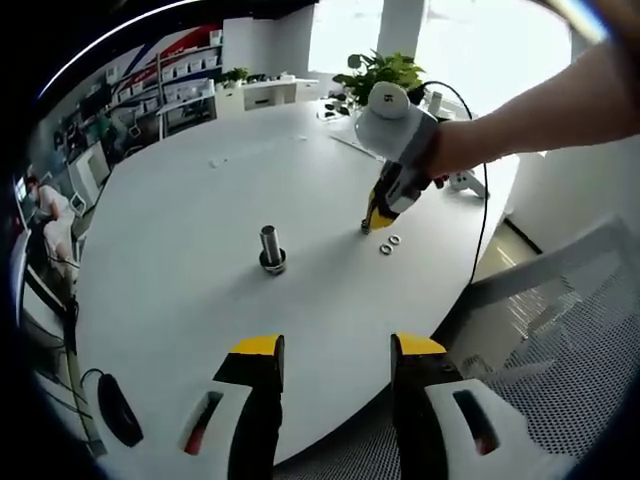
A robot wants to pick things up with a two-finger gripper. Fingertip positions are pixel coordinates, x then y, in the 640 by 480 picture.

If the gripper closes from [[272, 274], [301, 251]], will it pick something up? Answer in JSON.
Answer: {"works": false, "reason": "misses"}

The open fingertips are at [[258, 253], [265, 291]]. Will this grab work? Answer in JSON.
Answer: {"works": false, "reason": "finger_hits_object"}

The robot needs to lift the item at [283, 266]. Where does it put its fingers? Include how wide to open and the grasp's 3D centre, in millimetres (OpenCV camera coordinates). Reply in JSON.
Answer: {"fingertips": [[255, 251], [287, 245]], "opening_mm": 41, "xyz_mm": [-78, 6, 256]}

